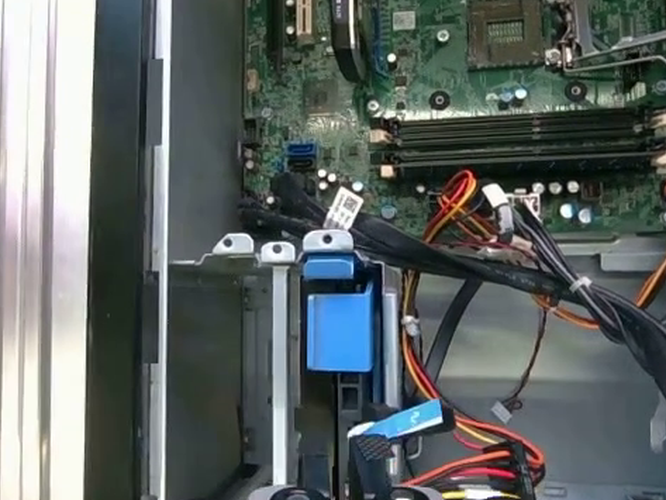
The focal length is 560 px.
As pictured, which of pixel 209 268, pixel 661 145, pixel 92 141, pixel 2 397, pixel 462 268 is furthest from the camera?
pixel 2 397

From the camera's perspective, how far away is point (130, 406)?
183 mm

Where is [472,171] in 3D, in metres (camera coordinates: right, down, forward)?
(0.075, -0.043, 0.306)

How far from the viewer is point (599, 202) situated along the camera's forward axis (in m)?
0.312

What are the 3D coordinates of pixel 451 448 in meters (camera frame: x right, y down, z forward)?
(0.070, 0.118, 0.335)

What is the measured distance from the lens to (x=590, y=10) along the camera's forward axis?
32.1cm

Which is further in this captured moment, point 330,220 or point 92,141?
point 330,220

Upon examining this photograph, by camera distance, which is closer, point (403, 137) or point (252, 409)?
point (403, 137)

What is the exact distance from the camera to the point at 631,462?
31.8cm

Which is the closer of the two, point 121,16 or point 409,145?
point 121,16

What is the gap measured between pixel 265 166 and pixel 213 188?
0.063m

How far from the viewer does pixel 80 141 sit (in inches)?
15.33

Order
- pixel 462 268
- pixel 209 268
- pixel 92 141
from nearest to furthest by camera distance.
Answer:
pixel 92 141
pixel 209 268
pixel 462 268

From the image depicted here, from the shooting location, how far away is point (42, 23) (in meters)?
0.400

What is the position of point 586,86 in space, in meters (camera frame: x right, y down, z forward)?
(0.142, -0.092, 0.319)

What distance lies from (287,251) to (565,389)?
0.214 meters

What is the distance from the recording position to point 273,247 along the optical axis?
196mm

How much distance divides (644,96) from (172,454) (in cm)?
30.5

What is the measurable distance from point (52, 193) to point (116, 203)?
0.241 meters

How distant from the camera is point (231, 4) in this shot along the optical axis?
1.075 feet

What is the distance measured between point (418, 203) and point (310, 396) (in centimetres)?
16.4

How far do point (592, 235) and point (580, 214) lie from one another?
2.1cm

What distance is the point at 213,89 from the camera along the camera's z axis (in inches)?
11.43
